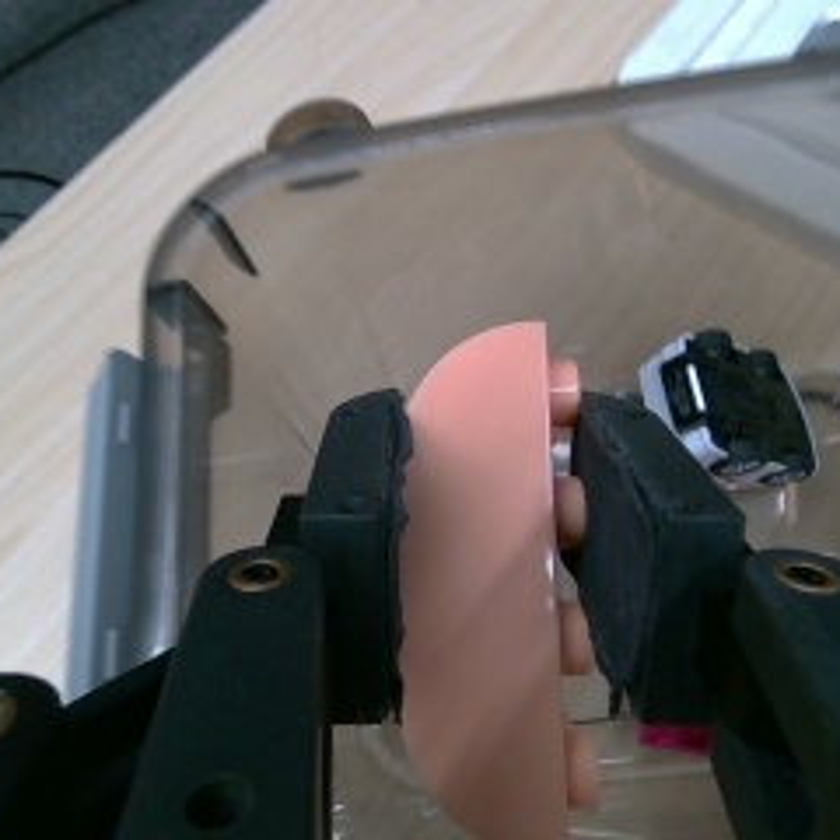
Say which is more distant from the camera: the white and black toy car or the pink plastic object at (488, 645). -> The white and black toy car
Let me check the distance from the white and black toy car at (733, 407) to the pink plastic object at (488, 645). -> Roughly 14 cm
